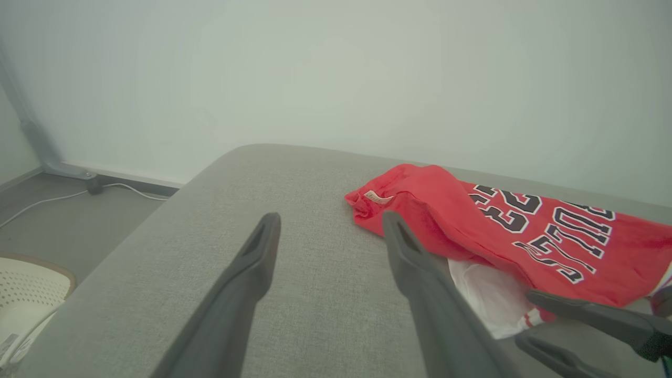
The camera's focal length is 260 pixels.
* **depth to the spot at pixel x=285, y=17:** 0.586 m
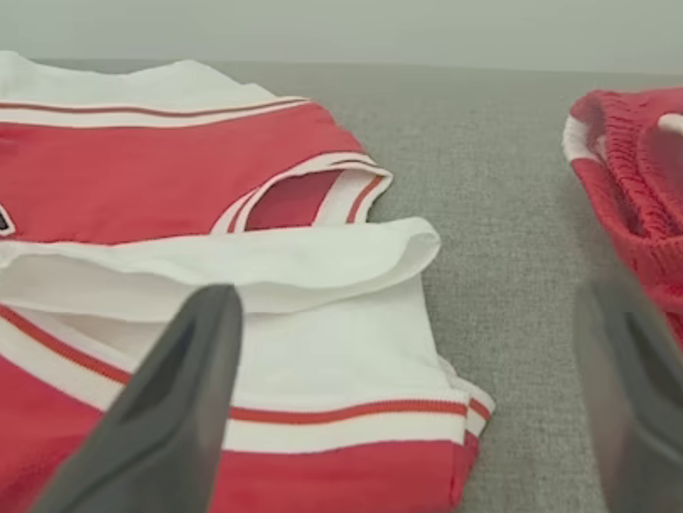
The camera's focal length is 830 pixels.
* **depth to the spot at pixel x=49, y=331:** 0.238 m
